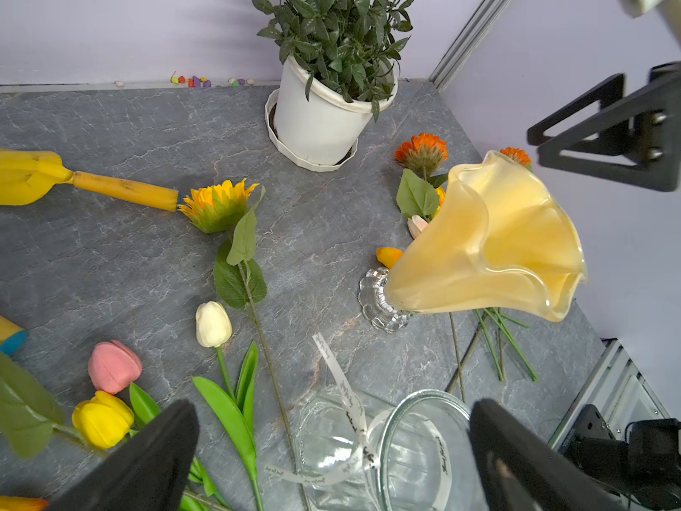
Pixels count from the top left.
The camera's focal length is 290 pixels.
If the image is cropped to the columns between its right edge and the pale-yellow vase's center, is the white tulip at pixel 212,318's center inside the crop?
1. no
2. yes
1. no
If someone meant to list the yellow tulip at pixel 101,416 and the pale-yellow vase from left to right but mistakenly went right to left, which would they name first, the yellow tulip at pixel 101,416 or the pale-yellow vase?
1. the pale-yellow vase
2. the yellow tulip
1. the pale-yellow vase
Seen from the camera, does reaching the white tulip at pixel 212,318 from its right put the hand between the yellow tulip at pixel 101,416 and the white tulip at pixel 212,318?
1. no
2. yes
1. no
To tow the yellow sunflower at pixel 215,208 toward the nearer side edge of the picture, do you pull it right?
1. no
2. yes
1. no
